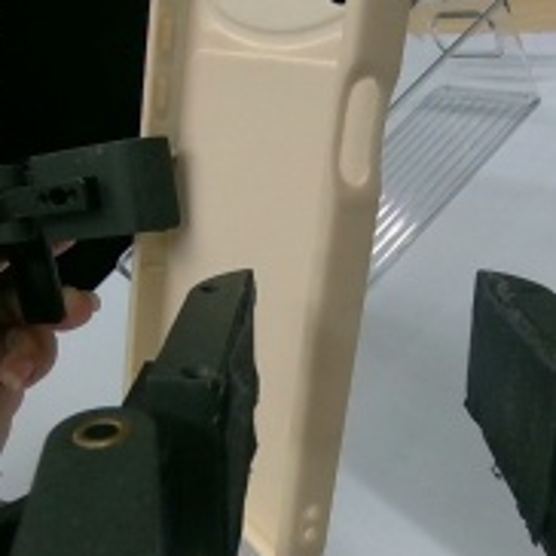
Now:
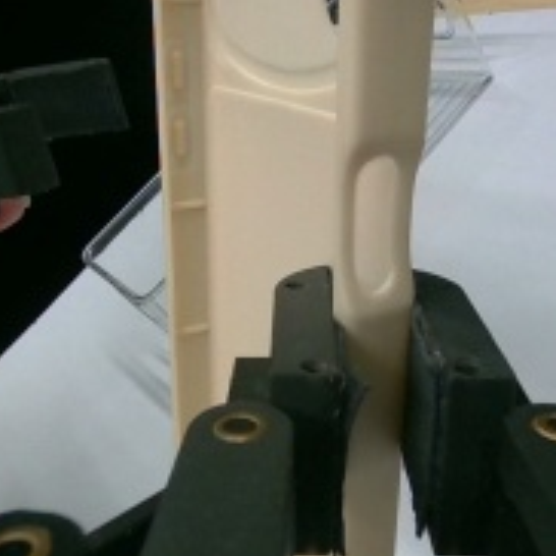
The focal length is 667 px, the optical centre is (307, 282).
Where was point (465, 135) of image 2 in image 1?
[513, 157]
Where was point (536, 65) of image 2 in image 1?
out of view
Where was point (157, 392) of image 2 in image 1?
hidden
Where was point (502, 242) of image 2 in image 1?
[553, 271]
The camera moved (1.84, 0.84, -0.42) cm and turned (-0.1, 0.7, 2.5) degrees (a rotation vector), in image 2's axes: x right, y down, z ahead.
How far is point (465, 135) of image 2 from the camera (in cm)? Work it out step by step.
In image 1: (513, 157)
Lens distortion: small
Without the rotation = (513, 157) rotated by (0.1, -0.7, -2.5) degrees = (499, 148)
Shift in x = 499 − 465 = 34 px
Pixels from centre = 499 − 307 = 192 px
Depth = (focal length × move right − pixels from centre × move ahead) / shift = (667 × 1.84 − 192 × (-0.42)) / 34 = (1227.28 − (-80.64)) / 34 = 1307.92 / 34 = 38.5 cm
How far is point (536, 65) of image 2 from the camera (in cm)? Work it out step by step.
In image 1: out of view, so can't triangulate
Depth ≈ 39.7 cm
